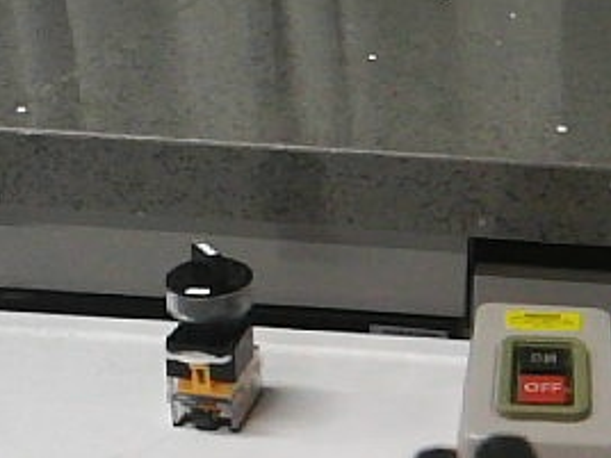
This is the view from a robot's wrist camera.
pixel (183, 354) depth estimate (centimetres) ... 46
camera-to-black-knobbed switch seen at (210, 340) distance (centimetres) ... 46
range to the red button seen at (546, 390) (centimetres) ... 39
